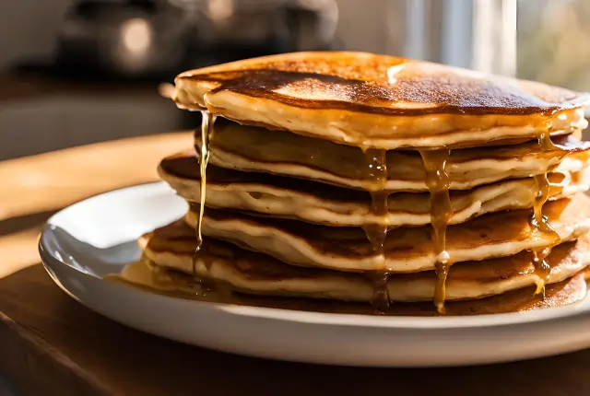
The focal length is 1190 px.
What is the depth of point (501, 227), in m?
0.384
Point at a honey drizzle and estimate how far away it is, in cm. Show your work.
Location: (438, 217)
Opposite edges: (436, 151), (443, 313)
Size in the image = sqrt((443 - 436)**2 + (313 - 151)**2) = 162 px
Real size ~ 5.0 cm
Depth = focal length * real size / size in the image = 1190 * 5.0 / 162 = 36.7 cm
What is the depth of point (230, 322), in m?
0.314
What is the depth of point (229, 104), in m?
0.375
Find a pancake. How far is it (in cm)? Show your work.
Location: (379, 99)
Opposite edges: (176, 85), (582, 114)
Size in the image = sqrt((582 - 176)**2 + (114 - 85)**2) = 407 px
Real size ~ 12.8 cm
Depth = focal length * real size / size in the image = 1190 * 12.8 / 407 = 37.4 cm
